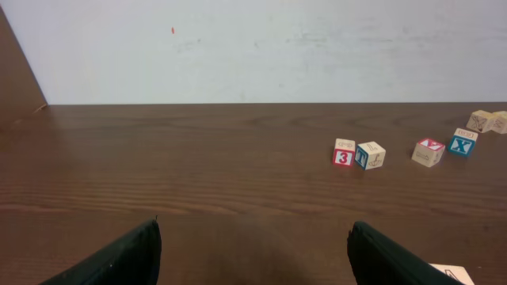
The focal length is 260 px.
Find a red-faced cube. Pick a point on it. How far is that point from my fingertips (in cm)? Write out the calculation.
Where the fingertips would meet: at (253, 234), depth ≈ 9.5 cm
Red-faced cube: at (344, 154), depth ≈ 39.1 cm
Ahead = object depth − fingertip depth = 39.1 − 9.5 = 29.6 cm
Right of the fingertips ≈ 13.6 cm
Down from the fingertips ≈ -1.6 cm
Straight-line distance = √(ahead² + right² + down²) = √(29.6² + 13.6² + (-1.6)²) = 32.6 cm
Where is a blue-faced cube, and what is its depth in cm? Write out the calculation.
Pixel: (462, 145)
Edges: (458, 154), (466, 130)
Size in the image = √((466 − 458)² + (154 − 130)²) = 25 px
Real size ≈ 4.0 cm
Depth = focal length × real size / size in the image = 260 × 4.0 / 25 = 41.6 cm
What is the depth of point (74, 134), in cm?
51.3
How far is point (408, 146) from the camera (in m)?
0.44
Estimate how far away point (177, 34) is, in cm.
54.9
